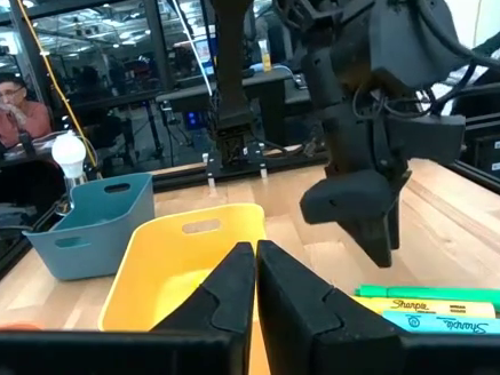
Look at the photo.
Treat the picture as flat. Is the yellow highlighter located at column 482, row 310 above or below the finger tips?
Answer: below
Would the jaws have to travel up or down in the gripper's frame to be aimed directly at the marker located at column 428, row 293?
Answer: down
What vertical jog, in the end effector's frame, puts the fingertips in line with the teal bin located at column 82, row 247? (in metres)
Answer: 0.166 m down
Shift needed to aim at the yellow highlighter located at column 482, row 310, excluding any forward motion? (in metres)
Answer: 0.203 m to the right; 0.138 m down
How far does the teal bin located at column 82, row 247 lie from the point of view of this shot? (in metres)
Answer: about 0.462 m
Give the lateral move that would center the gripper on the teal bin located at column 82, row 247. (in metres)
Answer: 0.185 m to the left
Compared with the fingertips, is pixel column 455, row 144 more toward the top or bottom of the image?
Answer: top
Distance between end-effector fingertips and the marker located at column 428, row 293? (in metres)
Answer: about 0.288 m
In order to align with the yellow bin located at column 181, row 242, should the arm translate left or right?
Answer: left
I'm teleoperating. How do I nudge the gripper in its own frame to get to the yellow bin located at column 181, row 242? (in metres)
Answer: 0.059 m to the left; 0.150 m down; 0.296 m forward
